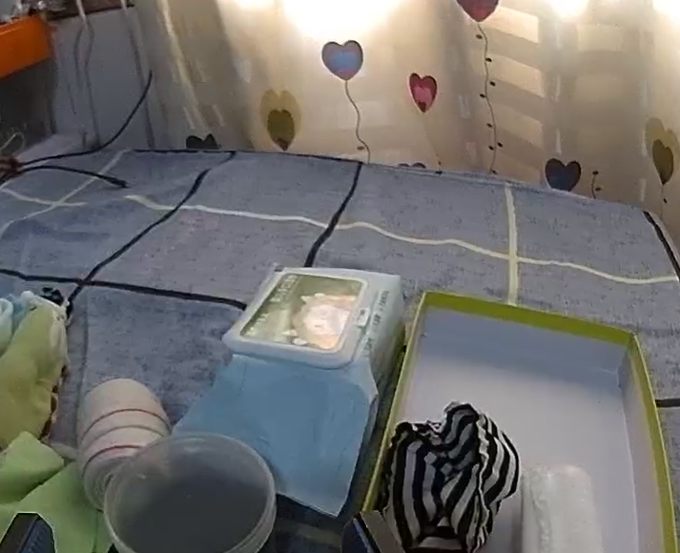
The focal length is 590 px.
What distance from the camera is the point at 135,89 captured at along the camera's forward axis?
83.3cm

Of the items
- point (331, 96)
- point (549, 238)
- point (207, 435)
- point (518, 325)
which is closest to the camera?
point (207, 435)

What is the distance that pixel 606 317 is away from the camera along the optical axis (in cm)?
42.8

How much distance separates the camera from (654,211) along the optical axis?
680 mm

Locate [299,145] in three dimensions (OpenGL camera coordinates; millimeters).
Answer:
(-44, 160, -707)

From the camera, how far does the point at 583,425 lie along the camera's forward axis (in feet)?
1.11

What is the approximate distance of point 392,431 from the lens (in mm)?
290

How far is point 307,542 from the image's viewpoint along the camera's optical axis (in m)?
0.26

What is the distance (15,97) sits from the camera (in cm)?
79.8

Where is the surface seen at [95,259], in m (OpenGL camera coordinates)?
(-0.213, 0.018, -0.487)

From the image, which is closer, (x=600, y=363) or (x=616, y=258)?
(x=600, y=363)

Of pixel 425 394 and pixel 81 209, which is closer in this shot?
pixel 425 394

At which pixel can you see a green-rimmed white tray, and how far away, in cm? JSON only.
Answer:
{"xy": [530, 362], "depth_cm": 38.2}

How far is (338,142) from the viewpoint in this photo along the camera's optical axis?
69.3 cm

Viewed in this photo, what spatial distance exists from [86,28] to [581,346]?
2.643ft

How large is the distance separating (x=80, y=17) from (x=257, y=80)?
0.33m

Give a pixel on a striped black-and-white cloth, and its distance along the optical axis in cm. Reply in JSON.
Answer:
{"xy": [454, 481], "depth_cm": 26.2}

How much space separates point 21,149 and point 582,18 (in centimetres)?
81.8

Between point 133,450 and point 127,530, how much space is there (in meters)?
0.05

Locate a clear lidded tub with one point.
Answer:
(192, 501)
